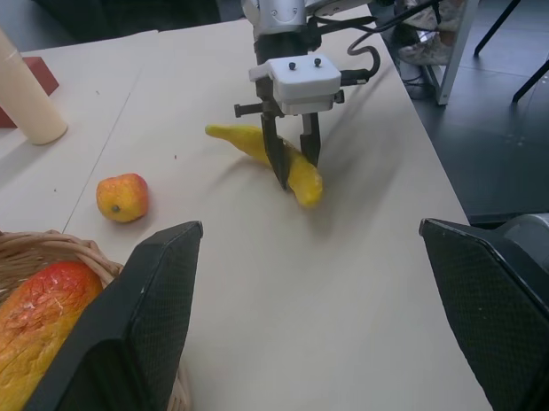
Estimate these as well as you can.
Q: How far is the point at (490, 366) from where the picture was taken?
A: 7 centimeters from the camera.
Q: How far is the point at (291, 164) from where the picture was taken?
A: 34 centimeters from the camera.
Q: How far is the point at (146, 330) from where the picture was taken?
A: 6 centimeters from the camera.
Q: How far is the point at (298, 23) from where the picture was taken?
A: 28 centimeters from the camera.
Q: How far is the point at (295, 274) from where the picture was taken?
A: 29 centimeters from the camera.
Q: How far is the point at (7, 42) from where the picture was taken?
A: 42 centimeters from the camera.
